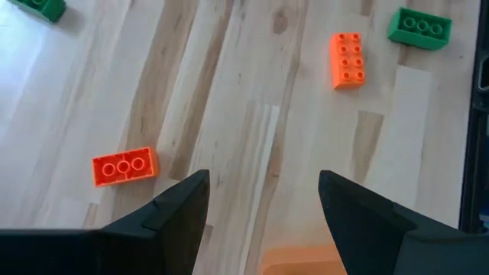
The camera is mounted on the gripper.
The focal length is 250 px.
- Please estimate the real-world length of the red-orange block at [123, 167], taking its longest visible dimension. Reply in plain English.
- Along its longest axis, the red-orange block at [123, 167] measures 2.7 inches.
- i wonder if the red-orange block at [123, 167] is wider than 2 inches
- No
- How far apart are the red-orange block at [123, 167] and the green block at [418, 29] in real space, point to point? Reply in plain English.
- From the red-orange block at [123, 167] to the green block at [418, 29] it is 14.9 inches.
